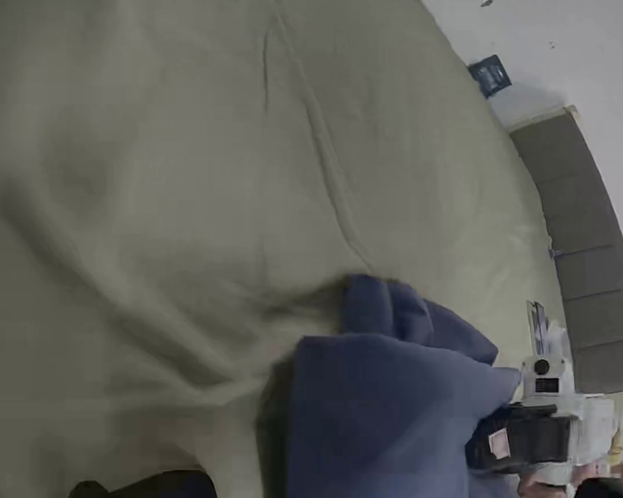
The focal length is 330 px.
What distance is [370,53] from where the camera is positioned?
0.939ft

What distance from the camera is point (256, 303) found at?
12.2 cm

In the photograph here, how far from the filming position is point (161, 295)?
97 mm

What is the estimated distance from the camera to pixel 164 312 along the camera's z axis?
0.308ft

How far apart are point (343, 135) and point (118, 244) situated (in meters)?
0.15

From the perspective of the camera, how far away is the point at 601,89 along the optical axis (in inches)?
36.63

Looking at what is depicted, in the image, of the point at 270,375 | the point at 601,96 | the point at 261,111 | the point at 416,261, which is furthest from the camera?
the point at 601,96

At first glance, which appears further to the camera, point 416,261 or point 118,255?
point 416,261

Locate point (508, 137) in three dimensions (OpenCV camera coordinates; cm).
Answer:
(73.2, -48.6, 110.6)

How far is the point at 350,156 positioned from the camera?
7.94 inches

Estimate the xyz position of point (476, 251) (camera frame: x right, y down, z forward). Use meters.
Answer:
(0.188, -0.002, 0.346)

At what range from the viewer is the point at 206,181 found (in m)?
0.12

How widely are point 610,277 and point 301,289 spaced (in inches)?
43.58

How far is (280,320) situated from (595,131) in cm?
178.6

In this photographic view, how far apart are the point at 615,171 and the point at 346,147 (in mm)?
2049

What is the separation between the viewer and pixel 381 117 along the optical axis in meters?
0.26

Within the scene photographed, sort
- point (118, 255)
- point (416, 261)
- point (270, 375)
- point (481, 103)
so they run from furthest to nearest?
1. point (481, 103)
2. point (416, 261)
3. point (270, 375)
4. point (118, 255)

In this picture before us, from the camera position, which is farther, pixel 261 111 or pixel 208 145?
pixel 261 111

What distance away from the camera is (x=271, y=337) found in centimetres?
12.2

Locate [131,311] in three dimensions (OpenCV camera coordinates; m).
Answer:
(-0.053, 0.015, 0.087)

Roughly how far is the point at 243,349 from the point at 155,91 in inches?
4.18

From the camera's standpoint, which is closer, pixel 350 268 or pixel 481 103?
pixel 350 268

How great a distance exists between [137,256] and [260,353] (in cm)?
5.5
